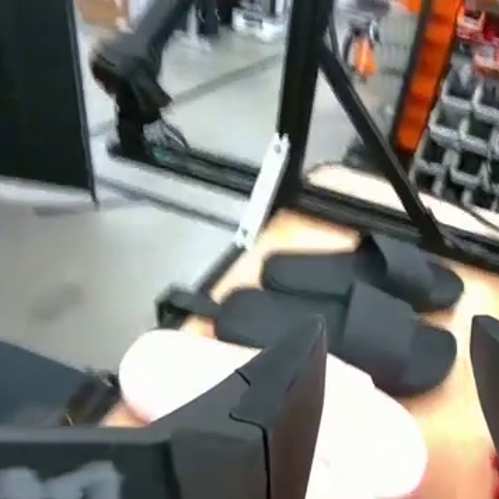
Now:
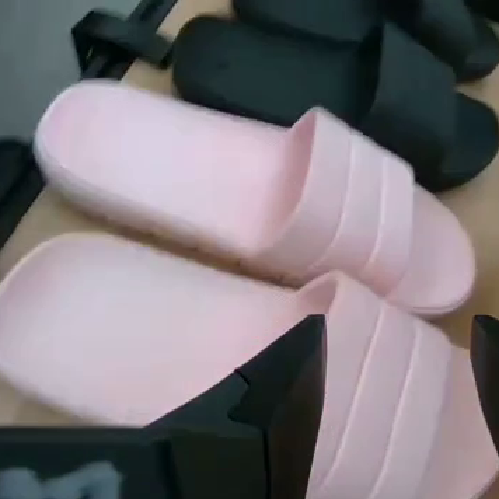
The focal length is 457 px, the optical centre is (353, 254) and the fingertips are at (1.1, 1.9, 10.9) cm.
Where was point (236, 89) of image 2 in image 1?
[254, 330]
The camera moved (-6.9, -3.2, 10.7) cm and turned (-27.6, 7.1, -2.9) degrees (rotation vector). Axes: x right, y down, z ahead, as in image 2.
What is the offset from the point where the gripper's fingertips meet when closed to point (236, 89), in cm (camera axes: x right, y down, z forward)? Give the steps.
Match in image 1: (254, 330)
Lens distortion: small
With the camera's turn undone = (254, 330) rotated by (27.6, -7.1, 2.9) degrees = (188, 95)
Disparity in x = 188 - 236 = -48 px
Pixels from centre = 188 - 353 = -165 px
Depth = (focal length · move right - pixels from centre · move ahead) / disparity = (457 · (-6.9) - (-165) · 10.7) / (-48) = (-3153.3 - (-1765.5)) / (-48) = -1387.8 / (-48) = 28.9 cm
Right of the camera ≈ -7.5 cm
Down from the camera ≈ -10.5 cm
From the fingertips = (right, down, depth) - fingertips = (-7.5, -10.5, 28.9) - (1.1, 1.9, 10.9) = (-8.6, -12.4, 18.0) cm
Between the fingers? no
